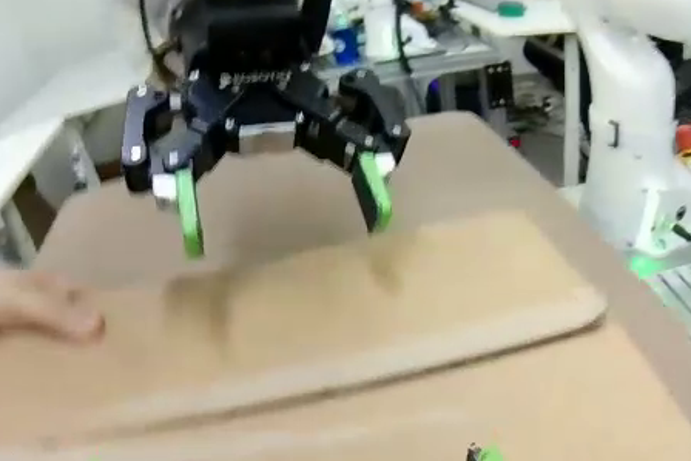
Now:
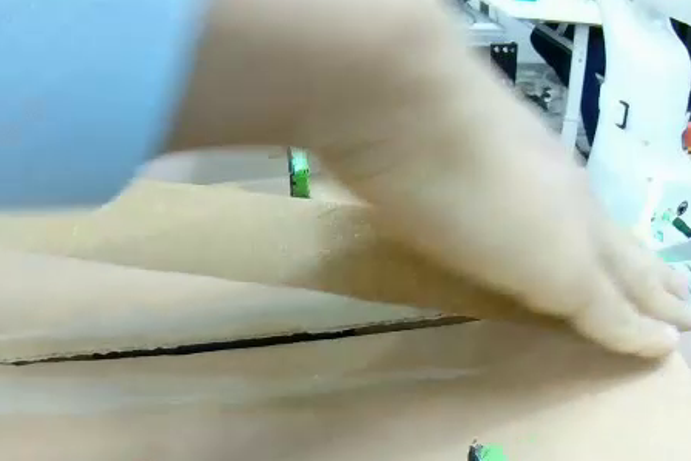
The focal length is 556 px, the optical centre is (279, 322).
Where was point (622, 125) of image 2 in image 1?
[614, 144]
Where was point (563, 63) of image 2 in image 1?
[558, 73]
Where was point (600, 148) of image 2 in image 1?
[594, 168]
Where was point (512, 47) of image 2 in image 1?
[506, 65]
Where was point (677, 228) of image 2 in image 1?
[678, 234]
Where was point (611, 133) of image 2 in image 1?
[604, 152]
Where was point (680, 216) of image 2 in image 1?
[679, 221]
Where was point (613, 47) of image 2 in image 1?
[595, 68]
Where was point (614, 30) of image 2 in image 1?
[594, 51]
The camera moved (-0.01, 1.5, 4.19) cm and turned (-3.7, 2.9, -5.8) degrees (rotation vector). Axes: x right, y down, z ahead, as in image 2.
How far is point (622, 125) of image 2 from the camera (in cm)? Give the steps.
Match in image 1: (614, 144)
Lens distortion: too large to triangulate
Estimated depth ≈ 53.1 cm
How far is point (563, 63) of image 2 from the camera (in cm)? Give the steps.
Match in image 1: (558, 73)
Lens distortion: too large to triangulate
Estimated depth ≈ 168.8 cm
